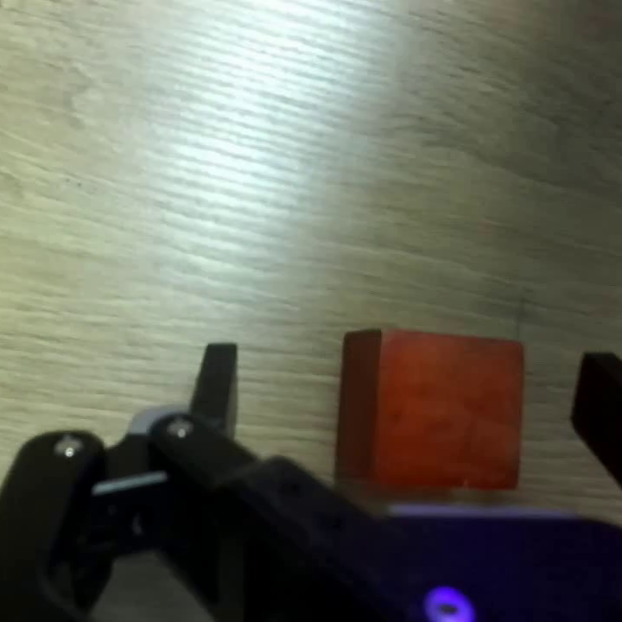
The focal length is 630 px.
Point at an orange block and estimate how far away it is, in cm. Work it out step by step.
Position in the image: (447, 411)
Edge pixels: (339, 412), (521, 421)
Size in the image = sqrt((521 - 339)^2 + (421 - 412)^2) = 182 px
Real size: about 5.2 cm
Distance from the camera = focal length * real size / size in the image = 630 * 5.2 / 182 = 18.0 cm
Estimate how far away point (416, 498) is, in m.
0.195
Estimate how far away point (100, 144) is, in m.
0.202
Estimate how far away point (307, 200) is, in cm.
20.8
